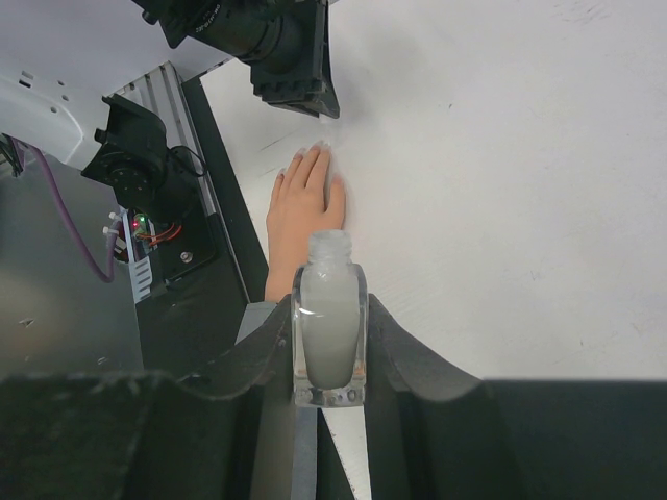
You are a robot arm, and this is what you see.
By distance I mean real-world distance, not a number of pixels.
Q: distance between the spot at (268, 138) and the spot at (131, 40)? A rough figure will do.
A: I'd say 0.31 meters.
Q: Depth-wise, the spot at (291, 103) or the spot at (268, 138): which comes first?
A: That would be the spot at (291, 103).
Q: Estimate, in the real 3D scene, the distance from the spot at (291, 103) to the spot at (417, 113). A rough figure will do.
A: It's about 0.17 meters.
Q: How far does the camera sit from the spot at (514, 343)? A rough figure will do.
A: That's 0.35 meters.
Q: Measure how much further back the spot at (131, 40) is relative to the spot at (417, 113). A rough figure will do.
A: The spot at (131, 40) is 0.14 meters farther back.
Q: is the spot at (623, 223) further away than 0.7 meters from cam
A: no
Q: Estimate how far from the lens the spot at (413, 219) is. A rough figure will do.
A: Roughly 0.43 meters.
